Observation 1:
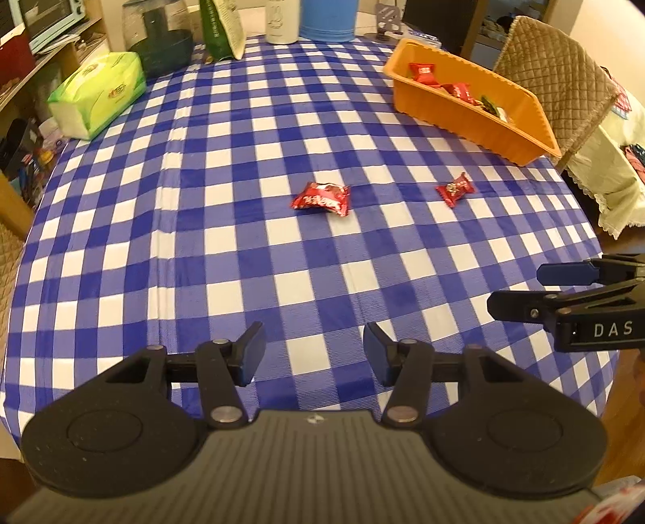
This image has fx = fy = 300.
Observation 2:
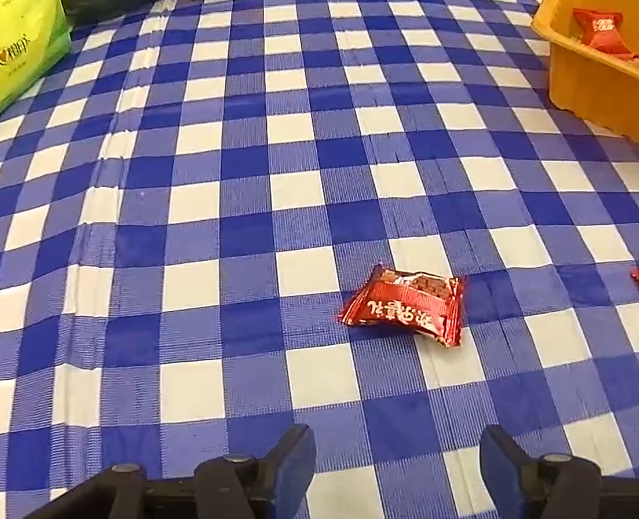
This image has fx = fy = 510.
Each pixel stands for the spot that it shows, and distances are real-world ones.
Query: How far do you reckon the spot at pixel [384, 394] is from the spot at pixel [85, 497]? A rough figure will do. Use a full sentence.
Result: Measured in 3D, the distance from the spot at pixel [384, 394] to the spot at pixel [85, 497] is 6 in.
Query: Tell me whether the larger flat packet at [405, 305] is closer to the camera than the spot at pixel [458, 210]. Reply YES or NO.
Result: YES
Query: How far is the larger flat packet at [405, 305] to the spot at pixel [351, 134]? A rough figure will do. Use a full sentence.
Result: The distance of the larger flat packet at [405, 305] from the spot at pixel [351, 134] is about 5 in.
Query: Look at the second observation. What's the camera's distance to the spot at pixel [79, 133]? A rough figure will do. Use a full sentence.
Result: The camera sees the spot at pixel [79, 133] at a depth of 12 in.
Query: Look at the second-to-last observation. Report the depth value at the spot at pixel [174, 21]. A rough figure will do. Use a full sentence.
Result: From where the picture was taken, the spot at pixel [174, 21] is about 14 in away.
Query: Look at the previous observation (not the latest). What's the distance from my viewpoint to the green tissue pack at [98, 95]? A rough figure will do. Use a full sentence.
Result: The depth of the green tissue pack at [98, 95] is 12 in.
